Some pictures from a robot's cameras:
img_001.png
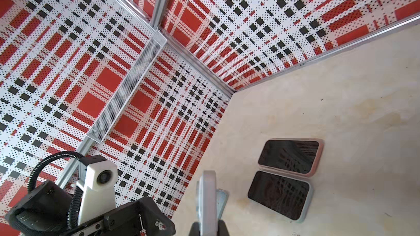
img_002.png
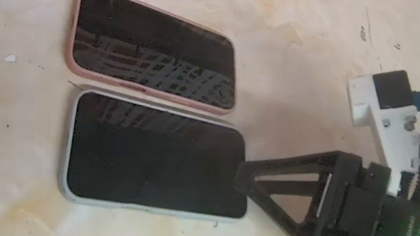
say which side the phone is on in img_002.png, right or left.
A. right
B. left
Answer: B.
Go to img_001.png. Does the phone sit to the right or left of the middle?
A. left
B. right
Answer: B.
